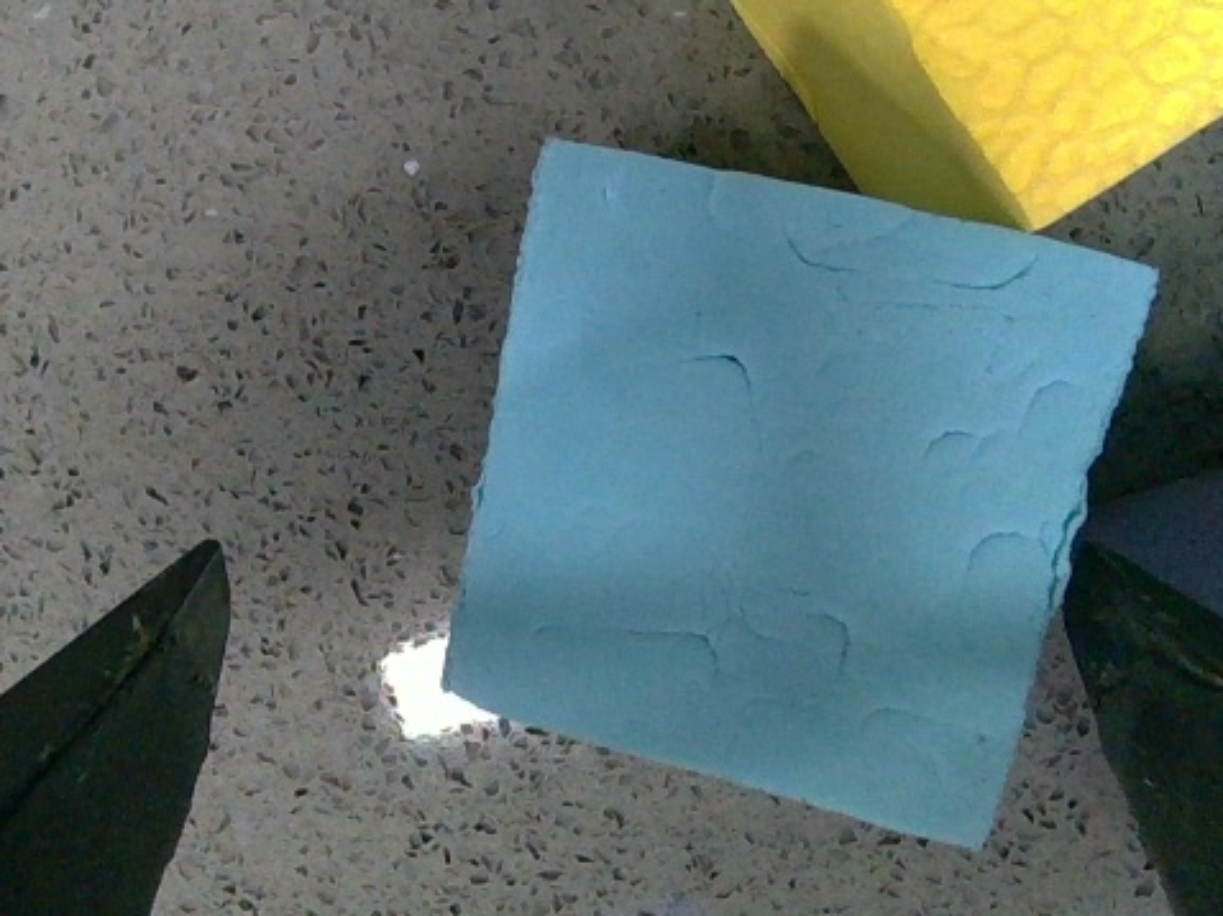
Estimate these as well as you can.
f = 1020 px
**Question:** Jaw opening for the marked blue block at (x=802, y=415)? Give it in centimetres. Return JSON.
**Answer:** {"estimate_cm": 5.7}

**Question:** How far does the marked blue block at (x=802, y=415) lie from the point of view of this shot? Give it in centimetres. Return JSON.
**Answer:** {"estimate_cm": 9.8}

